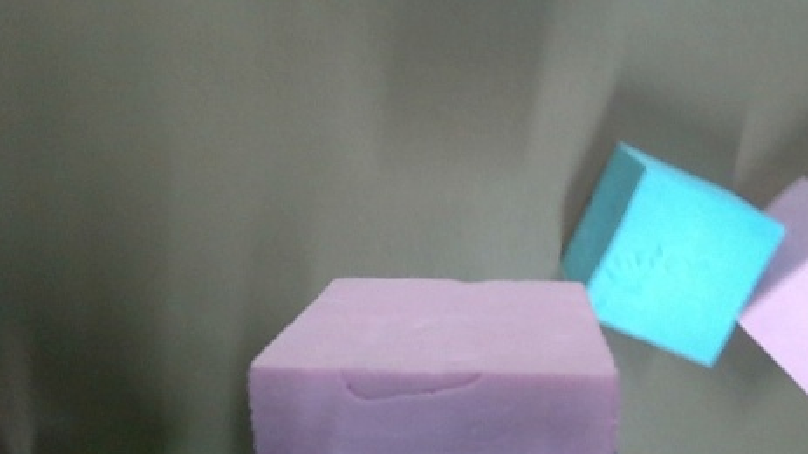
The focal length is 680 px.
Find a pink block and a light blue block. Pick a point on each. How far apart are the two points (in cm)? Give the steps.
Pink block: at (437, 414), depth ≈ 11.1 cm
Light blue block: at (669, 252), depth ≈ 25.3 cm
Difference in the image plane ≈ 7.8 cm
Depth difference = 25.3 - 11.1 = 14.2 cm
Straight-line distance = √(difference in the image plane² + depth difference²) = √(7.8² + 14.2²) = 16.2 cm
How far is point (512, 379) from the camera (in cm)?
10.8
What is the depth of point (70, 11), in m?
0.282
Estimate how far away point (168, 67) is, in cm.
28.9
